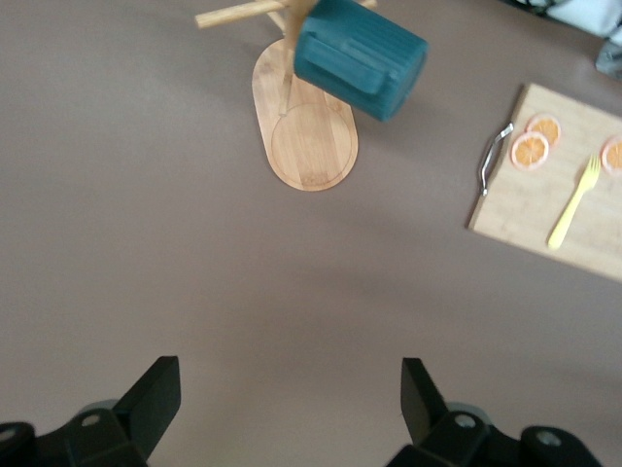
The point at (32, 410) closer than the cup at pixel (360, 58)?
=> nope
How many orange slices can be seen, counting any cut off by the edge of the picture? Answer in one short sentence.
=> There are three orange slices in view.
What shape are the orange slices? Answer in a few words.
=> Round, like discs
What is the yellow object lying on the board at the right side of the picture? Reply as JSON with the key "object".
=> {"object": "fork"}
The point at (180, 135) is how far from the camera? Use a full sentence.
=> Judging by eye, the point at (180, 135) is 54.9 centimeters from the camera.
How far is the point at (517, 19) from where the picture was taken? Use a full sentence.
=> The distance from the camera to the point at (517, 19) is 56.1 centimeters.
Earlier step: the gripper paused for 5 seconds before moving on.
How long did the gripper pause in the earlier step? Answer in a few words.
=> 5 seconds
